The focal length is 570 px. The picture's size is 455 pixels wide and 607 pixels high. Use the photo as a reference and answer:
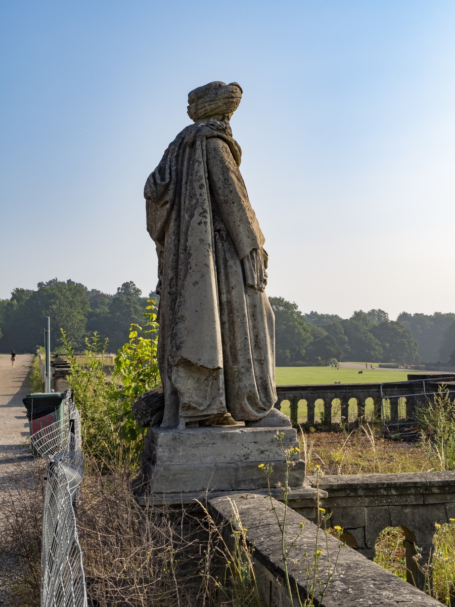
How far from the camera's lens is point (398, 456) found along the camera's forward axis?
24.9ft

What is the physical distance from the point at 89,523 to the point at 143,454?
1.05 metres

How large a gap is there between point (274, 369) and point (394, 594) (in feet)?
7.07

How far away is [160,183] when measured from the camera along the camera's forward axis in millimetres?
4305

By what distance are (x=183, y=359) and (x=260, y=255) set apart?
0.99m

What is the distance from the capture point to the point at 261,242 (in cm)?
440

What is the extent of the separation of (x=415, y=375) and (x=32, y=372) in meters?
22.4

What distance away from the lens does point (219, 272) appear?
417 cm

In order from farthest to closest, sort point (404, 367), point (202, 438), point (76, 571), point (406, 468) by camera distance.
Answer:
point (404, 367) → point (406, 468) → point (202, 438) → point (76, 571)

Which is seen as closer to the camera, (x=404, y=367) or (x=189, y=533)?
(x=189, y=533)

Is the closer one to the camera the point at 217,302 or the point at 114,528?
the point at 114,528

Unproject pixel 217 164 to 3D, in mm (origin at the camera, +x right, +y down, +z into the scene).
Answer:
(-78, -1038, 4270)

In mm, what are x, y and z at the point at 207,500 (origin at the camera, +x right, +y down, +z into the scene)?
(-133, 1273, 3697)

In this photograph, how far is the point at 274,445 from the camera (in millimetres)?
3984

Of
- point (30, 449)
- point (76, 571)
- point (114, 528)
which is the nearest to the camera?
point (76, 571)

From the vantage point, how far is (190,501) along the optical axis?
372 centimetres

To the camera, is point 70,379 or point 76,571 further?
point 70,379

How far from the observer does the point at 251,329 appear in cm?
420

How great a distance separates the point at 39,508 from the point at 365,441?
7.48m

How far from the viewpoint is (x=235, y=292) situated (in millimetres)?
4145

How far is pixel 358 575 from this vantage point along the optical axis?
250cm

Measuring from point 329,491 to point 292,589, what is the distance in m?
1.65

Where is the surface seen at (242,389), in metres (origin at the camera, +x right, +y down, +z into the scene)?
(0.11, 0.61, 4.08)
